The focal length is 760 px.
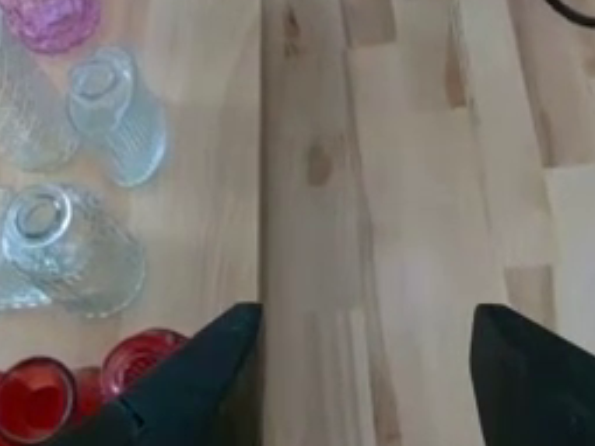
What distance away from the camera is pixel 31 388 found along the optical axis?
1.168ft

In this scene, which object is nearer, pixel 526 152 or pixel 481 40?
pixel 526 152

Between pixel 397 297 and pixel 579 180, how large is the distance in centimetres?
15.1

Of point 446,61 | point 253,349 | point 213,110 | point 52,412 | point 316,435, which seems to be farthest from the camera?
point 446,61

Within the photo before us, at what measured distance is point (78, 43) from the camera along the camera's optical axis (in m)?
0.564

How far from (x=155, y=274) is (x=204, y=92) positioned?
0.137 metres

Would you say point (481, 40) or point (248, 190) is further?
point (481, 40)

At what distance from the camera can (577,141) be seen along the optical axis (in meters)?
0.527

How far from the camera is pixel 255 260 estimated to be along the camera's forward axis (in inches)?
18.82

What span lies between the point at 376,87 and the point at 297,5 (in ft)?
0.338

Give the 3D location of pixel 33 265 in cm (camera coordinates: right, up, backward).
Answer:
(-14.1, -2.2, -40.6)

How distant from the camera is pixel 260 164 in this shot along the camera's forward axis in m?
0.506

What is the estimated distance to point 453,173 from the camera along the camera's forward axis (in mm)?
531

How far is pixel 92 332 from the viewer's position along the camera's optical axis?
0.473 m

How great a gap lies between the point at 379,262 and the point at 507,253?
86 mm

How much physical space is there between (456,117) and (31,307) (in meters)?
0.320

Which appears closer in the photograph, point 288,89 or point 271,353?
point 271,353

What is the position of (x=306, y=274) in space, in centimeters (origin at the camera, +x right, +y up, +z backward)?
(0.7, -3.5, -51.6)

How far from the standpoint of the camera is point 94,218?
1.378ft

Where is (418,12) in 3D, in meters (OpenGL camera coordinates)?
(0.095, 0.165, -0.589)

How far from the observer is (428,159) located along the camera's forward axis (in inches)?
21.16

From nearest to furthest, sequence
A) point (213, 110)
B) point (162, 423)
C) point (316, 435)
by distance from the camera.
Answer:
point (162, 423) < point (316, 435) < point (213, 110)

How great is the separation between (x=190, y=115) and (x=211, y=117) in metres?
0.016
